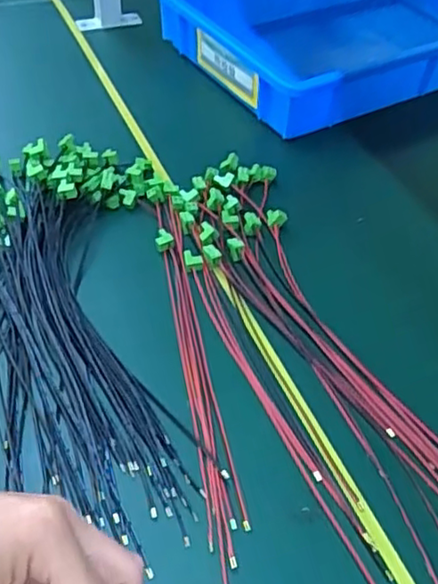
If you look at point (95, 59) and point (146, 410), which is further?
point (95, 59)

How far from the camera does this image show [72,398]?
1.544ft

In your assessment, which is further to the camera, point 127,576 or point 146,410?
point 146,410

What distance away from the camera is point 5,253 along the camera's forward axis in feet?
1.843

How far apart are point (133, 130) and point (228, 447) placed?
566mm

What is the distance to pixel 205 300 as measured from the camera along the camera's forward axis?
1.836 feet

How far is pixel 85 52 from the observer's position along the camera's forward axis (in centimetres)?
92.0

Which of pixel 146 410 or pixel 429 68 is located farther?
pixel 429 68

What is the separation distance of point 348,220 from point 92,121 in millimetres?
422

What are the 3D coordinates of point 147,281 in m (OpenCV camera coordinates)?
(-0.065, -0.009, 0.578)

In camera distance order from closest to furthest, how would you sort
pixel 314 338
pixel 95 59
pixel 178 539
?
pixel 178 539, pixel 314 338, pixel 95 59

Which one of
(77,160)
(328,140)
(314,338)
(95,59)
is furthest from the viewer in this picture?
(95,59)

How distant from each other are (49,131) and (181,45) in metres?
0.216

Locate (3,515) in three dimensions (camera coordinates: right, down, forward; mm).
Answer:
(-104, 108, 300)

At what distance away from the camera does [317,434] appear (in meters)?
0.467

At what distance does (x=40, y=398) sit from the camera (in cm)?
46.8

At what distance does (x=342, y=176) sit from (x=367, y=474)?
339 mm

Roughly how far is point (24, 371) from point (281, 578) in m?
0.238

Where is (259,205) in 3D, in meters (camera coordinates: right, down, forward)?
(0.041, -0.087, 0.652)

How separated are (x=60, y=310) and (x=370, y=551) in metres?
0.297

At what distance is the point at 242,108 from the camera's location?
0.764 meters

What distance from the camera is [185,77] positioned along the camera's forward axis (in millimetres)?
843

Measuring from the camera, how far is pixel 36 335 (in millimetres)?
504
